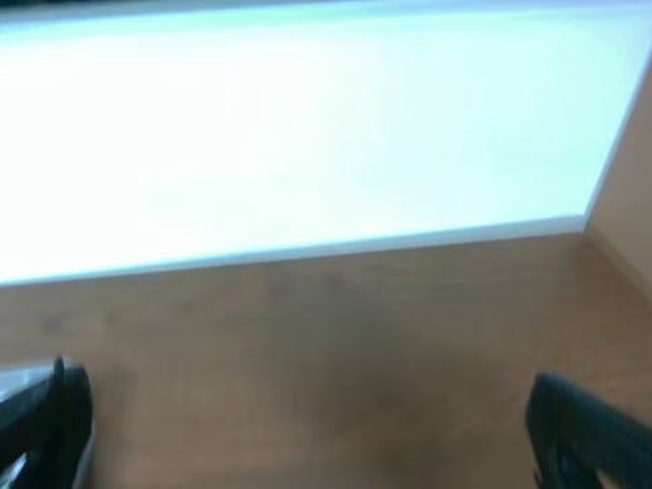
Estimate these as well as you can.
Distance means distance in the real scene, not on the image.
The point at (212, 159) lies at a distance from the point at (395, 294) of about 330 mm.
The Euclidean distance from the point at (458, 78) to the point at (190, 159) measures 383 mm.
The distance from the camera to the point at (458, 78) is 597 mm.
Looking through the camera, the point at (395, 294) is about 659 mm away.
